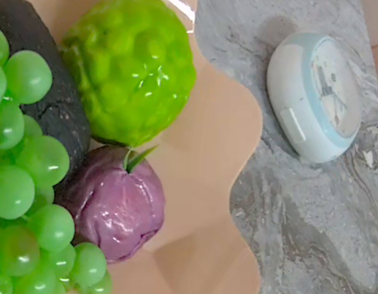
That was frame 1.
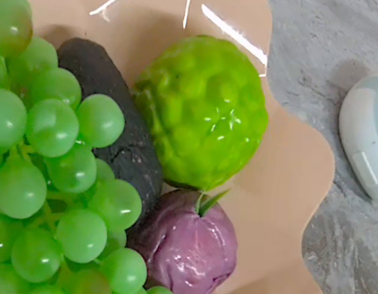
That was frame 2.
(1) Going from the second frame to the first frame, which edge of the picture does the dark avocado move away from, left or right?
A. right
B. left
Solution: A.
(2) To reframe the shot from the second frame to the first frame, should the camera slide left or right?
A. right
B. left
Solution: A.
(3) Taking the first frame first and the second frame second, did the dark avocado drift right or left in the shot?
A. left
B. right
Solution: B.
